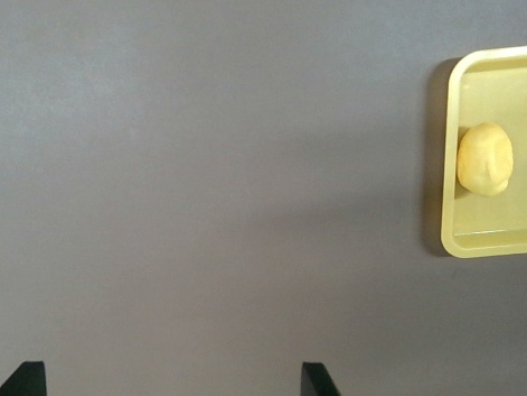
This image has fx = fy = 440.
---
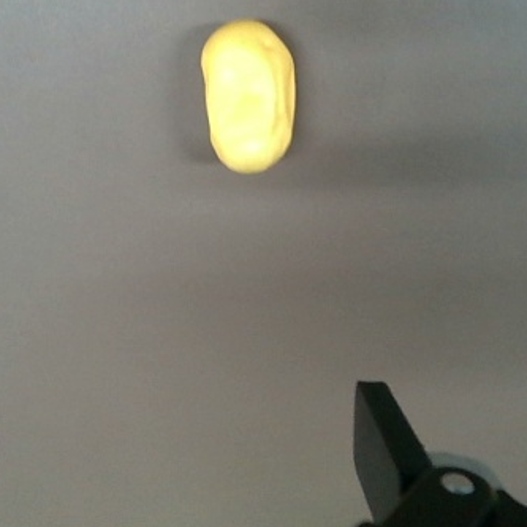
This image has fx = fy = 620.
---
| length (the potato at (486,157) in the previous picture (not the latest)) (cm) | 9.0 |
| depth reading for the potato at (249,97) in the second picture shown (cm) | 34.3 |
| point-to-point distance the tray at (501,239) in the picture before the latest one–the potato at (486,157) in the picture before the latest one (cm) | 13.2 |
